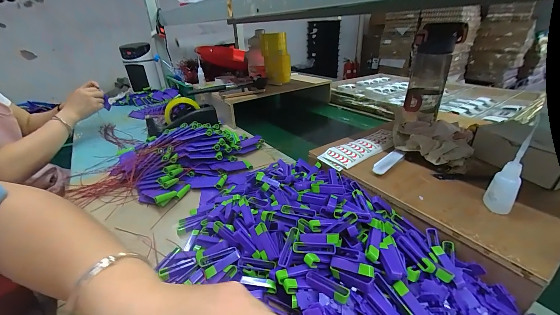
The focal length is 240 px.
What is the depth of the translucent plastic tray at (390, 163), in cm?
42.3
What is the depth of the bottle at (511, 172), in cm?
29.3
